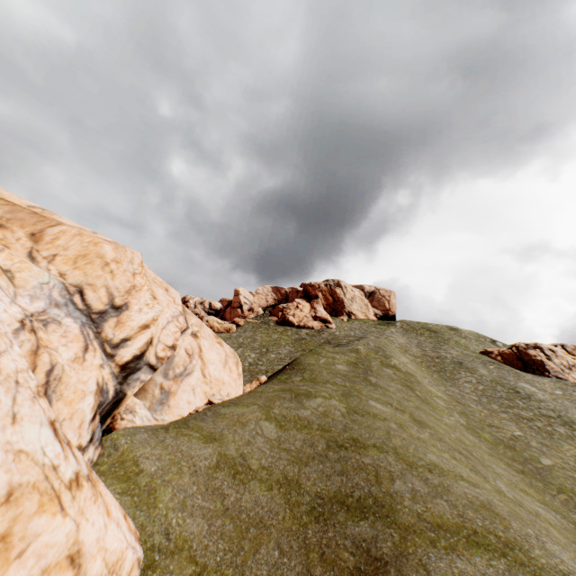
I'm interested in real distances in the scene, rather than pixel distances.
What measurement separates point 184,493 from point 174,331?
7511 mm

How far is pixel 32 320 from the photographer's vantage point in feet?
24.6

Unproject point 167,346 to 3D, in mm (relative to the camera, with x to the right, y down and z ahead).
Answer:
(-5674, 2784, 13602)

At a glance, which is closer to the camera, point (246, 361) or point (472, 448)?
point (472, 448)

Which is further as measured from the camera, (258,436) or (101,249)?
(258,436)

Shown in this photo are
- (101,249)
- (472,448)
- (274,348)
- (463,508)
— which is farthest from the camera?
(274,348)

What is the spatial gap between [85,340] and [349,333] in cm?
5121

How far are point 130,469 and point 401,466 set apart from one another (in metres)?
9.02

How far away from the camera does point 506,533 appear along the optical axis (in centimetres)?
752

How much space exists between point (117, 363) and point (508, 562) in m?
12.4

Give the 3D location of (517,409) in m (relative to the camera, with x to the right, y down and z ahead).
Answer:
(21.16, 11.14, 26.50)

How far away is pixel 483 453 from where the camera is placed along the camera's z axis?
1638cm

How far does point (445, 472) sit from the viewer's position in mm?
10289

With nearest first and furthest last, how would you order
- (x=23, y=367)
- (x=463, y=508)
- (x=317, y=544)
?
(x=23, y=367) → (x=317, y=544) → (x=463, y=508)

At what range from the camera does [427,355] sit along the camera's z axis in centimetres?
4559

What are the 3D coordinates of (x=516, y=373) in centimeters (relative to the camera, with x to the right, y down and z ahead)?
(3179, 1185, 4012)

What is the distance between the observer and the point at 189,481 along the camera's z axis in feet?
29.7

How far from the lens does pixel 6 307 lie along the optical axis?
21.2 ft

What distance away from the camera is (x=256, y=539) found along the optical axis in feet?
25.2

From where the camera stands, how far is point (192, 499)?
8547mm

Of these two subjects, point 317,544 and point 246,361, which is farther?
point 246,361

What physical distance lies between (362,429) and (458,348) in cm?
5069

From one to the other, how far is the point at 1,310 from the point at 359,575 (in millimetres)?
9834
